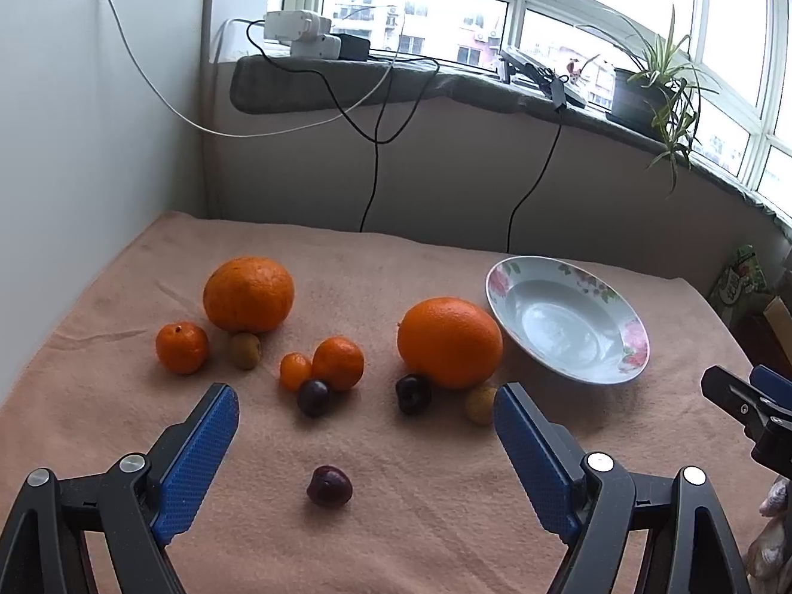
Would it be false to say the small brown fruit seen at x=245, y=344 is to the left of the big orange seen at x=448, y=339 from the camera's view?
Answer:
no
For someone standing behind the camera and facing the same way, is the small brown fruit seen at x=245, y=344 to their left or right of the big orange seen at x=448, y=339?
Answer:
left
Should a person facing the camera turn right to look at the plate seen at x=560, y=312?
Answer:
no
